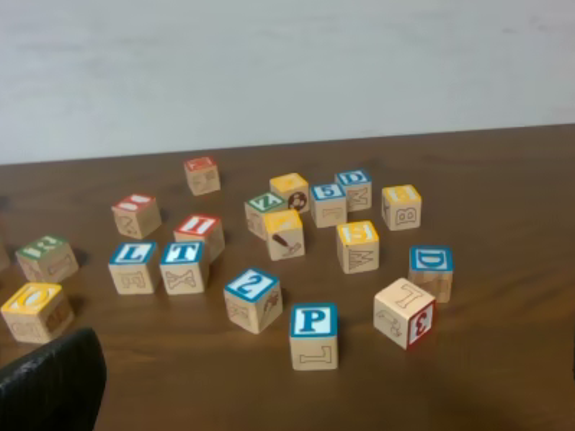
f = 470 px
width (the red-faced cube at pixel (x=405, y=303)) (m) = 0.042
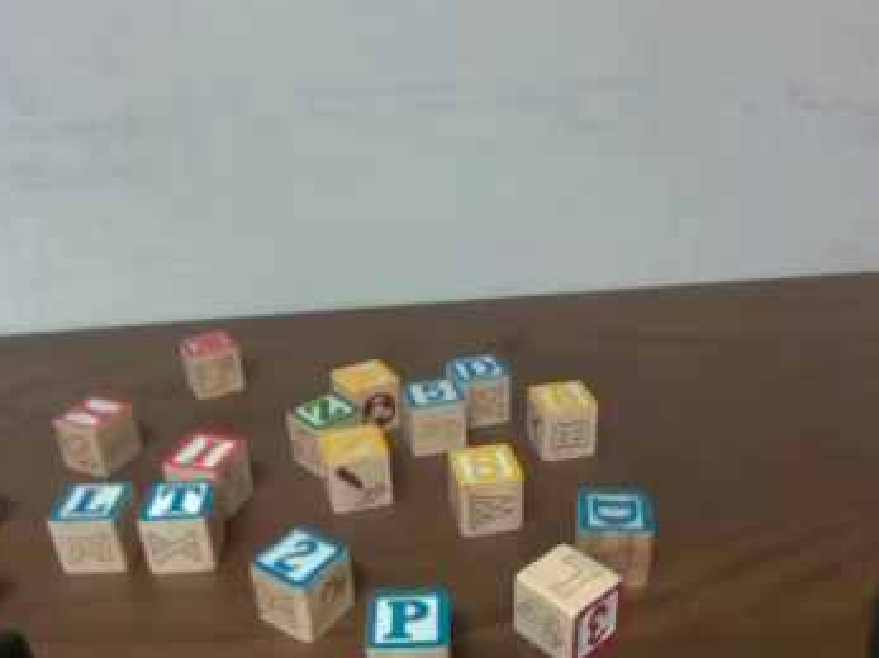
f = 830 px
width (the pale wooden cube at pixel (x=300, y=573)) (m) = 0.046
